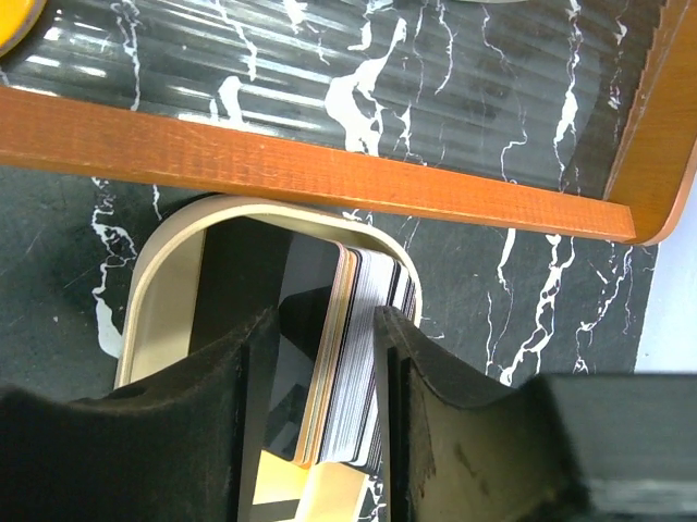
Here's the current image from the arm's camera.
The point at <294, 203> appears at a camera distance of 150 mm.
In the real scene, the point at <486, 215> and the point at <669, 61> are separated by 154 mm, point to point.
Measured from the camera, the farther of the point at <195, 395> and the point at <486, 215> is the point at <486, 215>.
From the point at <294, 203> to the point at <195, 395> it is 91 mm.
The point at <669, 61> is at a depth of 233 mm.
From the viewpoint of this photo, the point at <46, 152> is 113 mm away.
